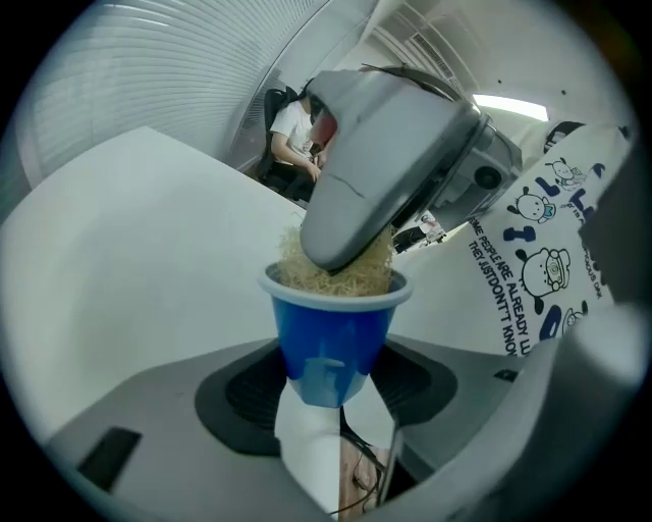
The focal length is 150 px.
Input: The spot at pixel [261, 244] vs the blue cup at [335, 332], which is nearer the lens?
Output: blue cup at [335, 332]
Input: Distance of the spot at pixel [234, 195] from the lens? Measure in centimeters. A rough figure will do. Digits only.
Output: 25
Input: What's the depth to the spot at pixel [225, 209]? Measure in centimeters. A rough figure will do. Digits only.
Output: 22
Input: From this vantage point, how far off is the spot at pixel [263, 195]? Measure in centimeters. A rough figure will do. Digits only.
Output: 30
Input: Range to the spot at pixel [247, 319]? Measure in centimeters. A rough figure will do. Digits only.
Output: 16
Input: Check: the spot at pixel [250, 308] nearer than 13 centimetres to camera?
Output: No
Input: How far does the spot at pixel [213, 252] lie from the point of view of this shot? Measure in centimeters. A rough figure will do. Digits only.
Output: 18
